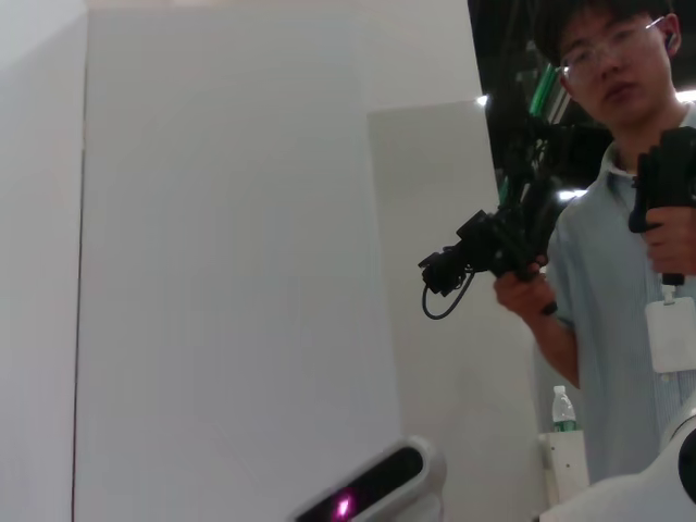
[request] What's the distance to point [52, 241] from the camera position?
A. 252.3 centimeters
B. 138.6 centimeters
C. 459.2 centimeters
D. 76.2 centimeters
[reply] D
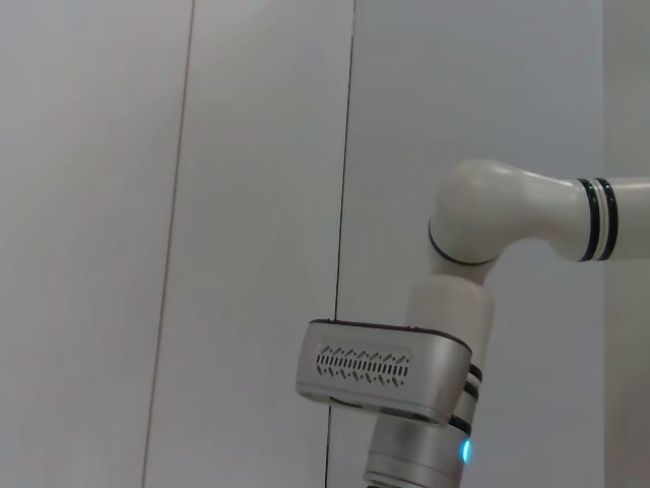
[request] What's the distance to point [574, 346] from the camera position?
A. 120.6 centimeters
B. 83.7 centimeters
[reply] B
